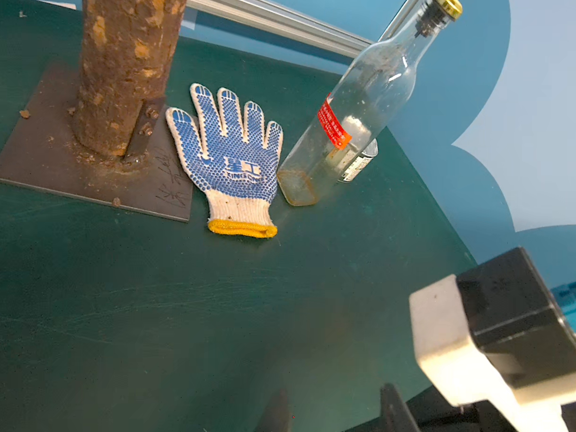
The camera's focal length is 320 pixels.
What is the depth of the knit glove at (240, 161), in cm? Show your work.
Actual size ~ 11.4 cm
Opposite edges: (179, 158), (278, 163)
Size in pixels = sqrt((278 - 179)**2 + (163 - 158)**2) = 99 px
Distance from the camera = focal length * actual size / size in pixels = 320 * 11.4 / 99 = 36.8 cm
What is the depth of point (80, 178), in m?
0.267
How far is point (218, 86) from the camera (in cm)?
42.8
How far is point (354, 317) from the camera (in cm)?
37.1
